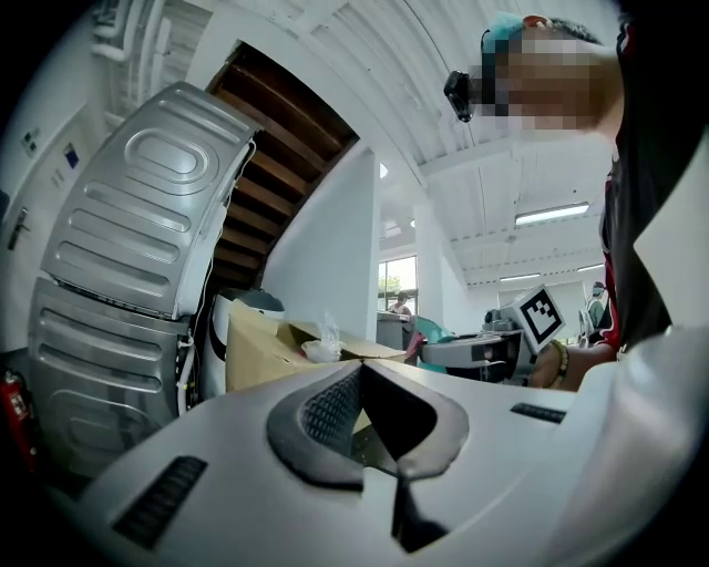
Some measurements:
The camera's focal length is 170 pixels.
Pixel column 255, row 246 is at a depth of 180 cm.
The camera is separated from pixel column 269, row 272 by 210 cm.
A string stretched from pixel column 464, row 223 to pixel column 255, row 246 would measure 326 cm.
